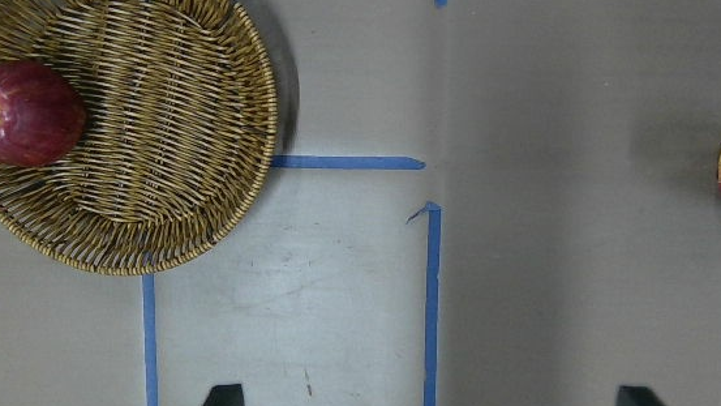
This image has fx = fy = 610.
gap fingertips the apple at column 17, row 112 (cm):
37.6
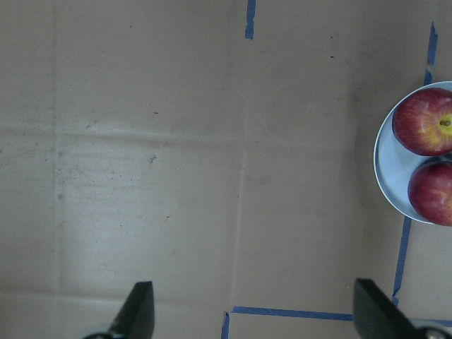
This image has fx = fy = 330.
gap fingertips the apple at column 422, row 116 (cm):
31.0
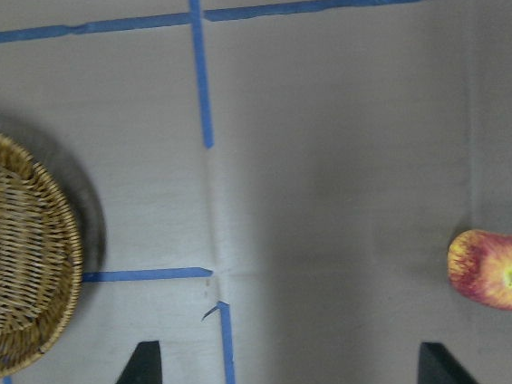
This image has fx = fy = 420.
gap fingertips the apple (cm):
24.9
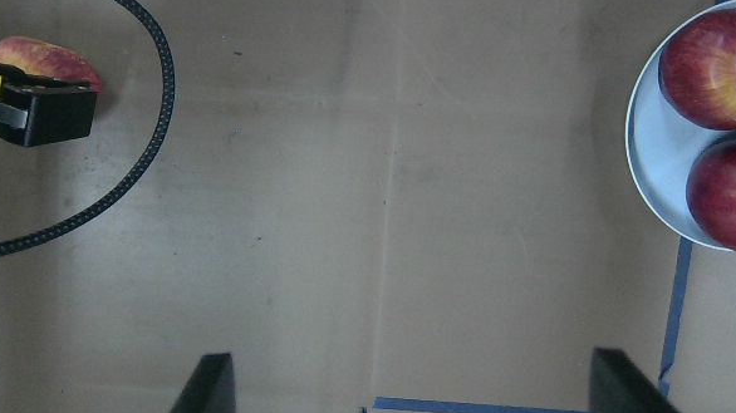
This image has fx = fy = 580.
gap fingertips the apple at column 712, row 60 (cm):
30.9
